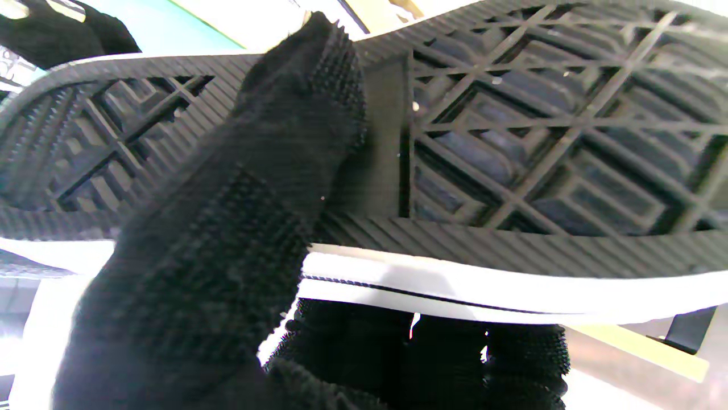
Question: Which of the spot at (x=689, y=393) and the spot at (x=540, y=364) is at the greater distance from the camera?
Answer: The spot at (x=689, y=393).

Question: Which of the spot at (x=621, y=364) and the spot at (x=543, y=363) is at the greater distance from the camera?
Answer: The spot at (x=621, y=364).

Question: How long would a straight line from the spot at (x=543, y=363) to the spot at (x=621, y=364) be, in centimetres? Roughly is fine. Say it as you would aloud.
Answer: Thirty-six centimetres.

